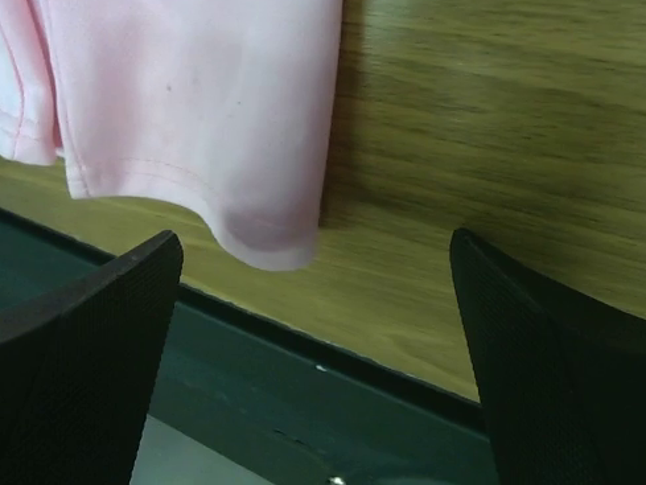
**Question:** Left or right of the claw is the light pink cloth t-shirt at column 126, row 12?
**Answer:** Hmm, left.

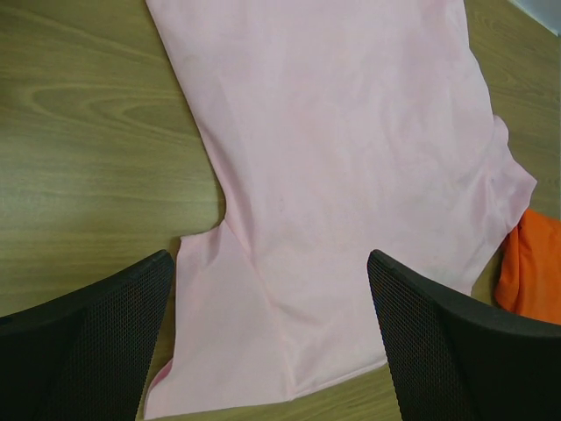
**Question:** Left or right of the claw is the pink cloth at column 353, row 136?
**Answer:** Hmm, right.

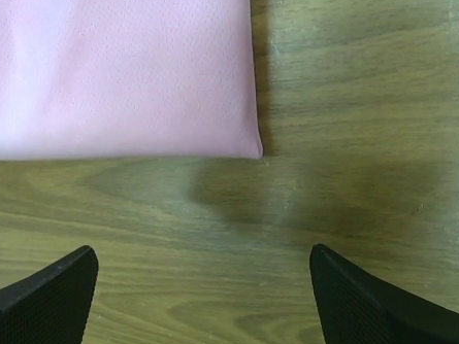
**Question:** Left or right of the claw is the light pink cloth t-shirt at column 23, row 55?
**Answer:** Hmm, left.

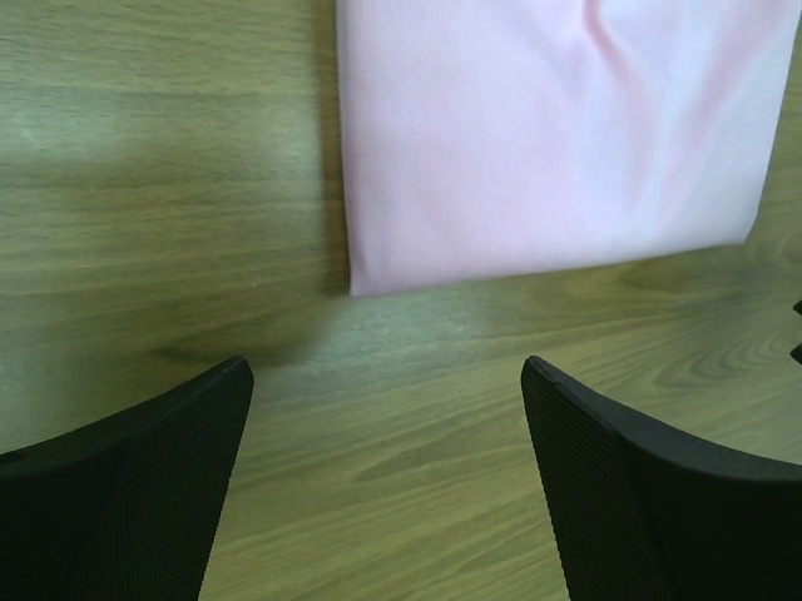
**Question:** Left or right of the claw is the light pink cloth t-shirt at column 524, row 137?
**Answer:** Hmm, right.

